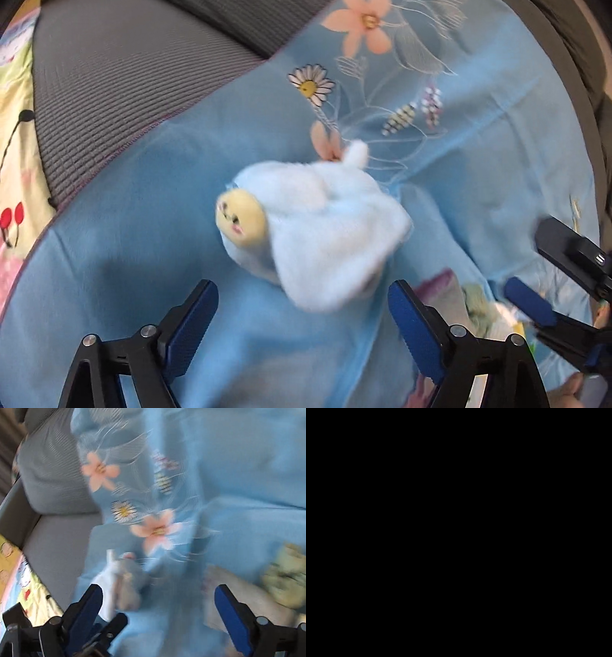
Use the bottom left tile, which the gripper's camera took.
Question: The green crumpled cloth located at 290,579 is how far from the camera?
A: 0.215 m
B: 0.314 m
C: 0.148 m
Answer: C

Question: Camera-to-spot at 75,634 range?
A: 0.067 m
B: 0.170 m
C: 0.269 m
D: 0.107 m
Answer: A

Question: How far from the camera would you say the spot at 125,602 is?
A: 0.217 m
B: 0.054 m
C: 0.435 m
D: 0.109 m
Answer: A

